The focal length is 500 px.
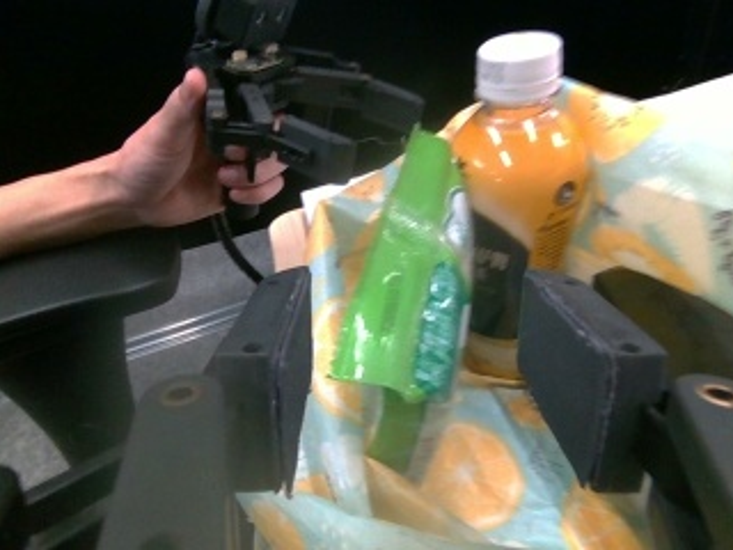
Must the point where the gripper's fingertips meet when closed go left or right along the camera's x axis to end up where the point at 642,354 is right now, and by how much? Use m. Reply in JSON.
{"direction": "right", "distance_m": 0.028}

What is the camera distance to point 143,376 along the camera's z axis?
50.47 inches

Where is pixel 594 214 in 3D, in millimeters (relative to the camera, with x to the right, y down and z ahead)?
(94, -25, 203)

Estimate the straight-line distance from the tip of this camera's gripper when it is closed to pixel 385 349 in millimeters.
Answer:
21

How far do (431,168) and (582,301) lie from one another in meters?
0.11

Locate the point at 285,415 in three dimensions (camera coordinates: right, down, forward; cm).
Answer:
(-1.2, 2.1, 7.6)

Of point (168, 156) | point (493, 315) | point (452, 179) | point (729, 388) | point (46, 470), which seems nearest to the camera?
point (729, 388)

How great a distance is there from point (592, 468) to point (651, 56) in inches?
59.30

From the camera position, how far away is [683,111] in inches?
17.97

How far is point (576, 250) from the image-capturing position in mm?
228

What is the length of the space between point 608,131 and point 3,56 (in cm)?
103.9

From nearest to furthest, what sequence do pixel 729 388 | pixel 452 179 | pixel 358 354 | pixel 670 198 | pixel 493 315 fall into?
1. pixel 729 388
2. pixel 358 354
3. pixel 670 198
4. pixel 452 179
5. pixel 493 315

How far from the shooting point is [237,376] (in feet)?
0.24

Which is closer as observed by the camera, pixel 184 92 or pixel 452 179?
pixel 452 179

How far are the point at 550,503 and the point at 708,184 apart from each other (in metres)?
0.14

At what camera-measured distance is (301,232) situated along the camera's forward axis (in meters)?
0.43

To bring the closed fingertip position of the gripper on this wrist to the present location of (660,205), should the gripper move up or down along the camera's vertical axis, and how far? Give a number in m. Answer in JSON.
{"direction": "up", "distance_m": 0.030}

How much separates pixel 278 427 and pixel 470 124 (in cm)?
16.3

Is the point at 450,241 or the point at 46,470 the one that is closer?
the point at 450,241

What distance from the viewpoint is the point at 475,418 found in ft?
0.81

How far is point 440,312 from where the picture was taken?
0.14 metres

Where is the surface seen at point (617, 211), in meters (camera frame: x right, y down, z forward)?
(0.096, -0.024, 0.188)

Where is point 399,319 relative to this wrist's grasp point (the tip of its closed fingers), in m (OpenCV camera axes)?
(-0.001, 0.006, 0.023)

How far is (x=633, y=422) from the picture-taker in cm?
7.0

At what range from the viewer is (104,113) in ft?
3.21

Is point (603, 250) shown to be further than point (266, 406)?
Yes
